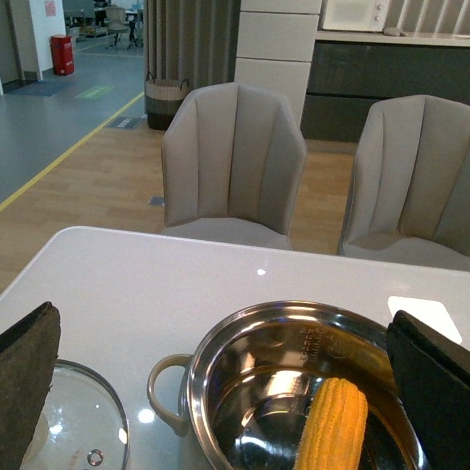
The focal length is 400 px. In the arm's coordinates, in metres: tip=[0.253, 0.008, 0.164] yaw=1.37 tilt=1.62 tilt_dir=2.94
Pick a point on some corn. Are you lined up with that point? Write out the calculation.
Corn: at (331, 442)
Going straight down, the gripper lands: below the picture
Error right in the picture ≈ 0.105 m
Error up in the picture ≈ 0.108 m
Picture right, in the arm's axes = (cos(yaw), sin(yaw)) = (cos(1.37), sin(1.37)) = (0.199, 0.980)
Picture up, in the arm's axes = (-sin(yaw), cos(yaw)) = (-0.980, 0.199)
Move = error right * picture right + error up * picture up = 0.105 * (0.199, 0.980) + 0.108 * (-0.980, 0.199) = (-0.085, 0.124) m
Goal = tip + move = (0.253, 0.008) + (-0.085, 0.124) = (0.168, 0.132) m
Distance to move = sqrt((-0.085)^2 + 0.124^2) = 0.150 m
Lined up (within 0.02 m)? 0.150 >= 0.02, so no
